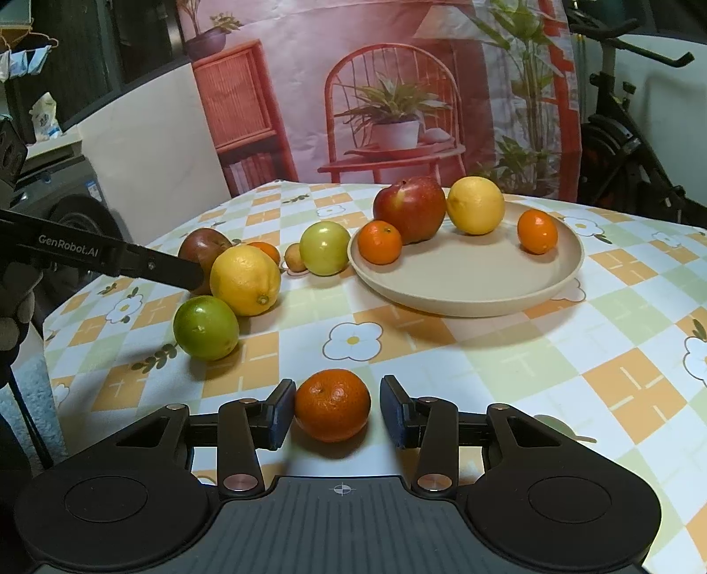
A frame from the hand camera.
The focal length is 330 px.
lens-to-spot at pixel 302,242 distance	280 mm
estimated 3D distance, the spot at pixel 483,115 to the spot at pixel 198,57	860 mm
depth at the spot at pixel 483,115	819 mm
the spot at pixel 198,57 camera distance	657 mm
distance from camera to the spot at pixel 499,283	222 mm
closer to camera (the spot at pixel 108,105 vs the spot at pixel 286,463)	the spot at pixel 286,463
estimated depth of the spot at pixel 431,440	74 mm
